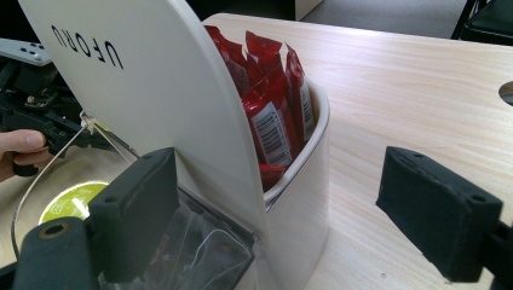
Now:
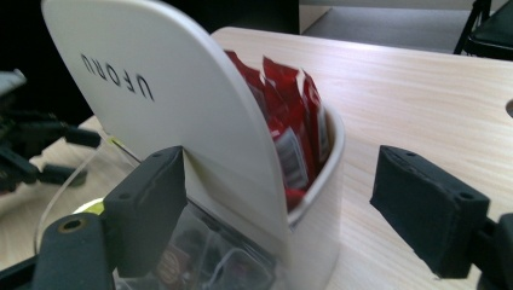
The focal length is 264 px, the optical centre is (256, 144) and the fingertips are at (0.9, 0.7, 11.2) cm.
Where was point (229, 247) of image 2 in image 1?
[211, 228]
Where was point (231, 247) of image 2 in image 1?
[213, 228]
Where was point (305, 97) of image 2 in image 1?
[288, 71]
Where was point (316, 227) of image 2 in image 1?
[298, 207]
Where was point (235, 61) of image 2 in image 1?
[216, 36]
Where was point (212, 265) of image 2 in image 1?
[193, 246]
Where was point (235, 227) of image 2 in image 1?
[216, 208]
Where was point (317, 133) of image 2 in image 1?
[300, 109]
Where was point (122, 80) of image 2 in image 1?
[92, 50]
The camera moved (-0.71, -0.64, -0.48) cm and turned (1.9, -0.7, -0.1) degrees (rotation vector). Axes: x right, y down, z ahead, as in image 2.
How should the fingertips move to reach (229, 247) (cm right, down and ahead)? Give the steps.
Same point in image 1: (211, 228)
Lens distortion: small
Without the rotation = (211, 228) rotated by (-1.9, 0.7, 0.1) degrees = (214, 237)
Shift in x = 214 - 229 = -15 px
Pixels from centre = 214 - 256 = -42 px
Depth = (focal length * move right - pixels from centre * move ahead) / shift = (264 * (-0.71) - (-42) * (-0.48)) / (-15) = (-187.44 - 20.16) / (-15) = -207.6 / (-15) = 13.8 cm
Right of the camera = (x - centre x) * depth / focal length = (229 - 256) * 13.8 / 264 = -1.4 cm
Down from the camera = (y - centre y) * depth / focal length = (247 - 144) * 13.8 / 264 = 5.4 cm
From the fingertips = (right, down, depth) - fingertips = (-1.4, 5.4, 13.8) - (0.9, 0.7, 11.2) = (-2.3, 4.7, 2.6) cm
Would the fingertips close on that exact spot? no
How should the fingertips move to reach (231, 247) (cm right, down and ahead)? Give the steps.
Same point in image 1: (213, 228)
Lens distortion: small
Without the rotation = (213, 228) rotated by (-1.9, 0.7, 0.1) degrees = (216, 238)
Shift in x = 216 - 231 = -15 px
Pixels from centre = 216 - 256 = -40 px
Depth = (focal length * move right - pixels from centre * move ahead) / shift = (264 * (-0.71) - (-40) * (-0.48)) / (-15) = (-187.44 - 19.2) / (-15) = -206.64 / (-15) = 13.8 cm
Right of the camera = (x - centre x) * depth / focal length = (231 - 256) * 13.8 / 264 = -1.3 cm
Down from the camera = (y - centre y) * depth / focal length = (247 - 144) * 13.8 / 264 = 5.4 cm
From the fingertips = (right, down, depth) - fingertips = (-1.3, 5.4, 13.8) - (0.9, 0.7, 11.2) = (-2.2, 4.7, 2.6) cm
Would the fingertips close on that exact spot? no
